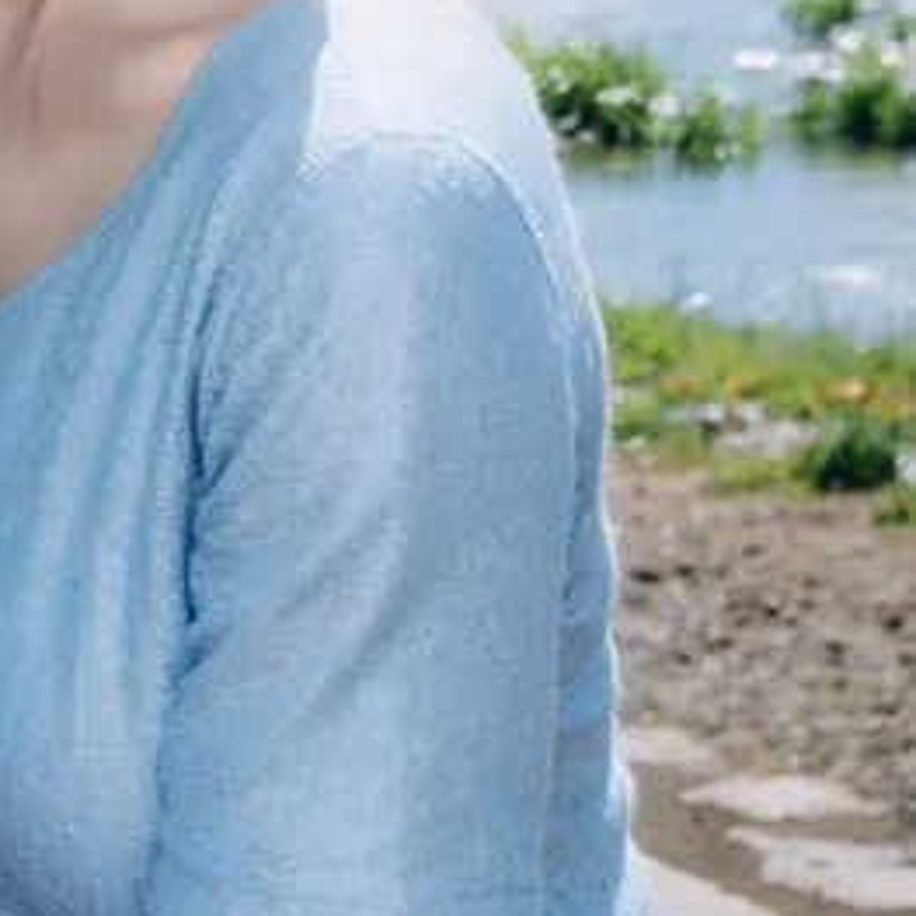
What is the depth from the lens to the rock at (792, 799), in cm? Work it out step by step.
Edges: (685, 801), (859, 796)
Real size across the line of sight: about 20.1 cm
Size in the image = sqrt((859 - 685)^2 + (801 - 796)^2) = 174 px
Focal length: about 3900 px
Depth = focal length * real size / size in the image = 3900 * 20.1 / 174 = 450.5 cm
